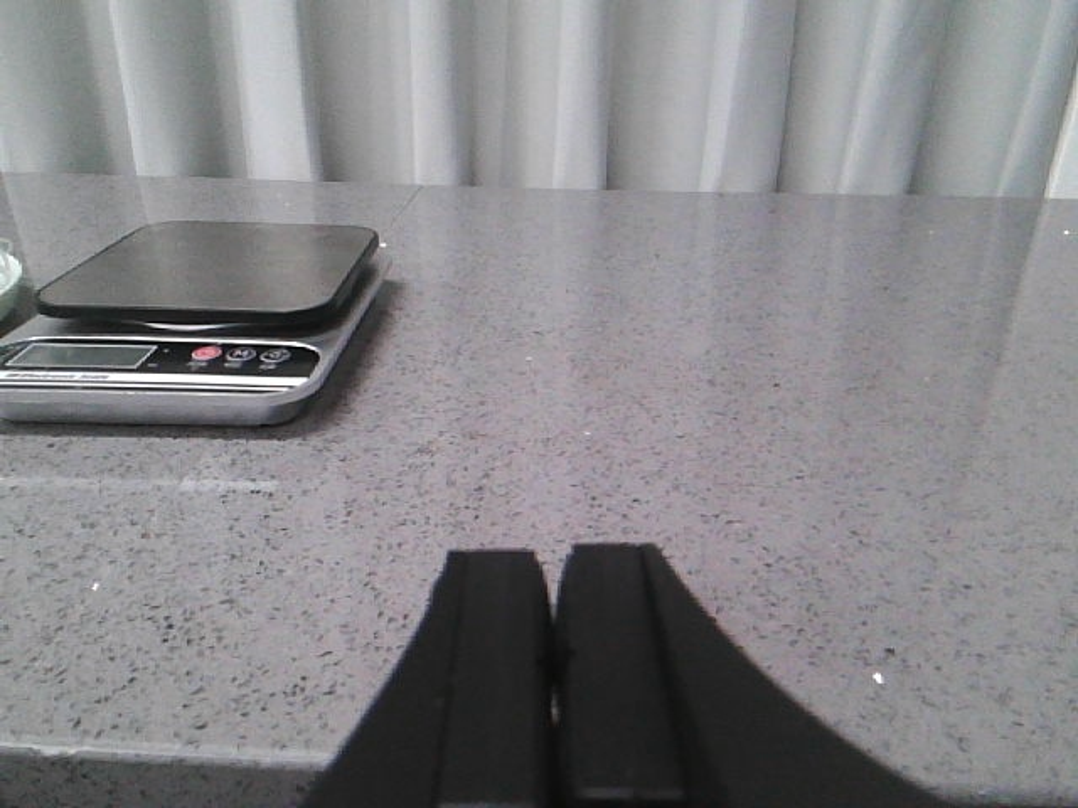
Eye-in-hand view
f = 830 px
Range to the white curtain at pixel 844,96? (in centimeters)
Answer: Approximately 73.7cm.
